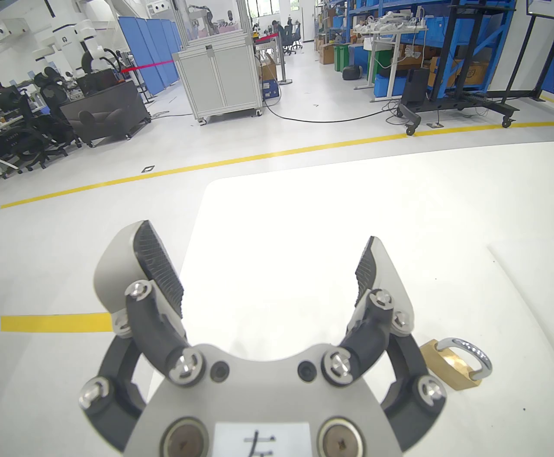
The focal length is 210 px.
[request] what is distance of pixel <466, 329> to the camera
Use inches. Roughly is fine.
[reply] ~8 inches
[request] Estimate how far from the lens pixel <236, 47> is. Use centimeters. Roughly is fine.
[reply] ~238 centimeters
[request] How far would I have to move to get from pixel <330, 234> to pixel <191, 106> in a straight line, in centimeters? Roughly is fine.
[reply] ~327 centimeters
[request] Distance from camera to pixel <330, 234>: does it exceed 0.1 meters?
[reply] Yes
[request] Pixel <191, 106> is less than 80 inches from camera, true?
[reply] No
